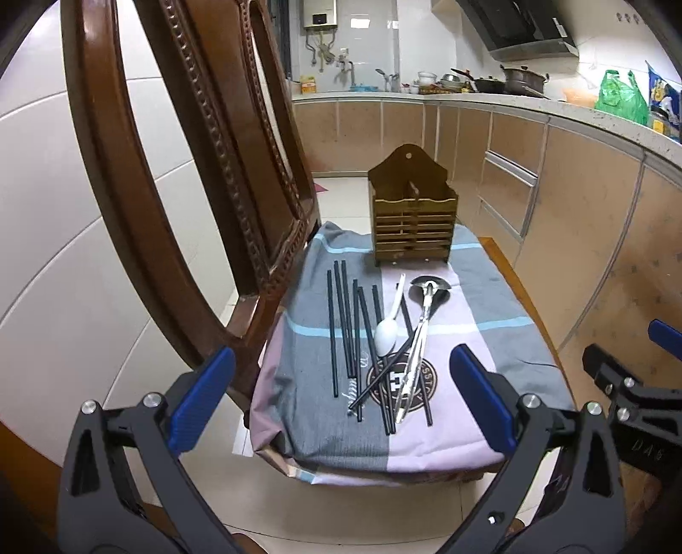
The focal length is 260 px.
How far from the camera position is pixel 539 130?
602 millimetres

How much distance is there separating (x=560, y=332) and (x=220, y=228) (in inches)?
35.57

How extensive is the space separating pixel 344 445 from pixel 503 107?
1.223 meters

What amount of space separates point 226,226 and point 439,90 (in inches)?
87.97

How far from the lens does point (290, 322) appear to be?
34.8 centimetres

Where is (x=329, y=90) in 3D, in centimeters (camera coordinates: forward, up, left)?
(226.3, 187.6, 14.8)

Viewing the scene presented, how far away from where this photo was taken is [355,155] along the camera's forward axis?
2.222 metres

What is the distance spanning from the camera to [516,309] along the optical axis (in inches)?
13.34

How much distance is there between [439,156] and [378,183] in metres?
1.586

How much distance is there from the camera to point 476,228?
4.036ft

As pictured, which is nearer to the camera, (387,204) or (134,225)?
(134,225)

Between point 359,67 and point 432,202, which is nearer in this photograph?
point 432,202

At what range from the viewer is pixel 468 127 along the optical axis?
3.806 feet

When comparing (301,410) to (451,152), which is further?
(451,152)

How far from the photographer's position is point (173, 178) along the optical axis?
632 mm

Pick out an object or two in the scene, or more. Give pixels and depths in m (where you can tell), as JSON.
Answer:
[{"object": "checked cloth", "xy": [481, 341], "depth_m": 0.305}, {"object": "white spoon", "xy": [387, 335], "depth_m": 0.323}, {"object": "white tiled wall", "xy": [56, 212]}, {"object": "steel ladle", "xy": [426, 298], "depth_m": 0.360}, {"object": "wooden utensil holder", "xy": [411, 217], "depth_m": 0.406}]

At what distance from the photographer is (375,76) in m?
2.104

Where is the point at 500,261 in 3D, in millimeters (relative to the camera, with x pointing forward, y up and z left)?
(463, 20, -318)
